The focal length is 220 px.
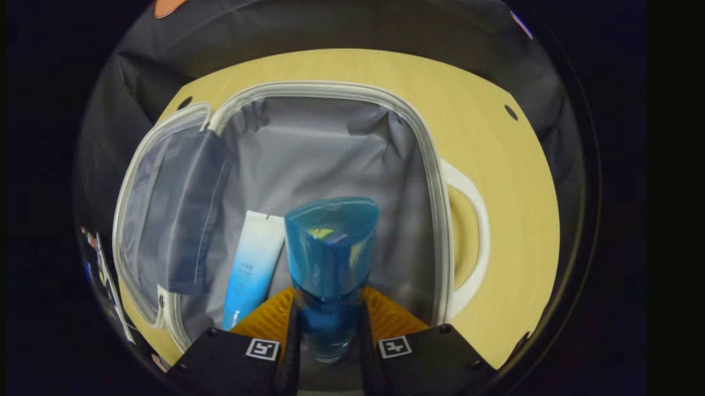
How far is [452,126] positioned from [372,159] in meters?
0.191

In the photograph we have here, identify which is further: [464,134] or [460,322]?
[464,134]

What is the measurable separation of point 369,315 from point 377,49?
624 mm

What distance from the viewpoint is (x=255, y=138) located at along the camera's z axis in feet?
0.803

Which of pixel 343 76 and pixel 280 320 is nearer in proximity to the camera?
pixel 280 320

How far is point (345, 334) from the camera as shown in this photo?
4.33 inches

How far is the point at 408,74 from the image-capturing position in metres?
0.389

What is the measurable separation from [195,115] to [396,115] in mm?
313

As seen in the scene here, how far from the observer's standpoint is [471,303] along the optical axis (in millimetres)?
213

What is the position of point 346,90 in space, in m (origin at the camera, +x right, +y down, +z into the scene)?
(-0.002, -0.133, 0.214)

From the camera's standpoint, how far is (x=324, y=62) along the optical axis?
0.397 metres

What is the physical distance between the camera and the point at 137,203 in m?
0.210

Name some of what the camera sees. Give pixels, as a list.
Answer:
- glossy blue bottle (330, 247)
- soft white-blue tube (249, 268)

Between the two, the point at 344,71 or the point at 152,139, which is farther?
the point at 344,71

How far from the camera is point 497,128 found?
34.4 cm

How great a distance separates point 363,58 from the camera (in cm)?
41.2

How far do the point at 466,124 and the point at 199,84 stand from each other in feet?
1.939

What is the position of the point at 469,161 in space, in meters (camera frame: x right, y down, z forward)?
(0.182, -0.065, 0.301)
